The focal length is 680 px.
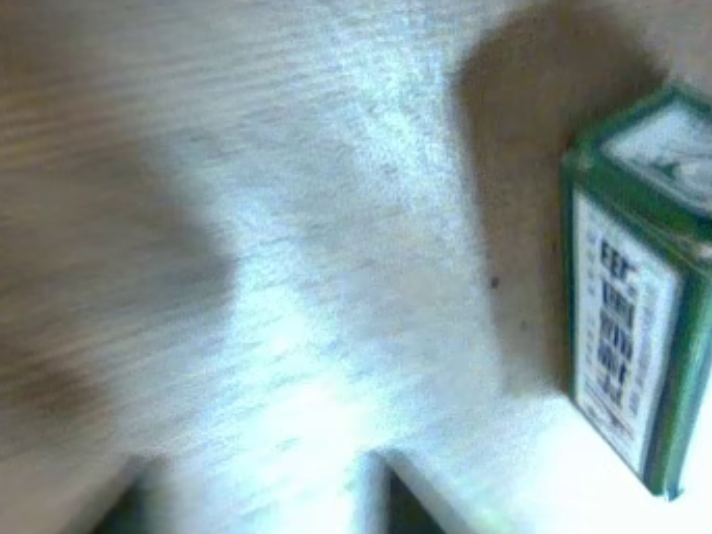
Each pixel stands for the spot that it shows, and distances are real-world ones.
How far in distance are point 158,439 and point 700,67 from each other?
115mm

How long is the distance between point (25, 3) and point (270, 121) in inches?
1.23

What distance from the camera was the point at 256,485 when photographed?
12.8 centimetres

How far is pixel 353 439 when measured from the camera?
0.139 m

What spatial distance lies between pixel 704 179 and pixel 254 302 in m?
0.069

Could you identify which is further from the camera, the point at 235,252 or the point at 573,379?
the point at 573,379

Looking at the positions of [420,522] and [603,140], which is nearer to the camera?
[420,522]

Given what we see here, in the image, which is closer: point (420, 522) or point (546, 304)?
point (420, 522)

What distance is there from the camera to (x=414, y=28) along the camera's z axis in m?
0.085

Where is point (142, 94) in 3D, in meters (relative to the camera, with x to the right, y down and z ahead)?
(-0.023, -0.018, 0.069)

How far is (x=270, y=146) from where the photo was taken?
0.083m

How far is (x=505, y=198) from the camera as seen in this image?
0.119 m

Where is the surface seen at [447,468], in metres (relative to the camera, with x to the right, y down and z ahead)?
(0.022, 0.050, 0.174)

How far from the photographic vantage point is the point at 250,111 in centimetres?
7.8

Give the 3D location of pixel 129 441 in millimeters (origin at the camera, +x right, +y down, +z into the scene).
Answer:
(-35, 27, 100)

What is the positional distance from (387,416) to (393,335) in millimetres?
24

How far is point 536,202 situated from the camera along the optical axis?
12.4 centimetres

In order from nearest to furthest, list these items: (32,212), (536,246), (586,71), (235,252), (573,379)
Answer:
(32,212), (235,252), (586,71), (536,246), (573,379)

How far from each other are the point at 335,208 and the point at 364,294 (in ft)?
0.067

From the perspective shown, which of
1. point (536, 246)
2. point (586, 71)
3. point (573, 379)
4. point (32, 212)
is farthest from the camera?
point (573, 379)

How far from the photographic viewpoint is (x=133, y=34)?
0.065 m

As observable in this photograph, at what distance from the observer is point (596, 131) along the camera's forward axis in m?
0.119
